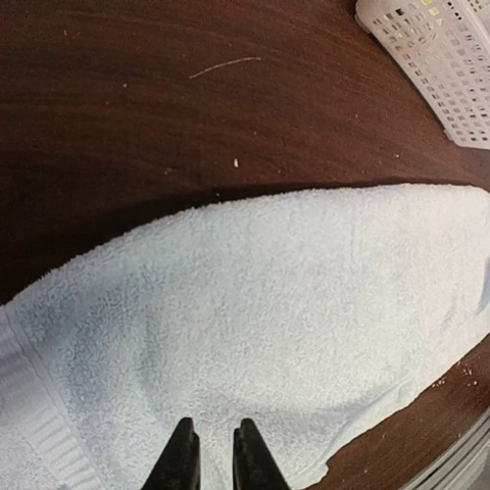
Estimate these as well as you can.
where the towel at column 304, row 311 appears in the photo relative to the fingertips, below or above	above
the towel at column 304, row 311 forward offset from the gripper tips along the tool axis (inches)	3.8
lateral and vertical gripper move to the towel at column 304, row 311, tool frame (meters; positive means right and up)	[+0.050, -0.020]
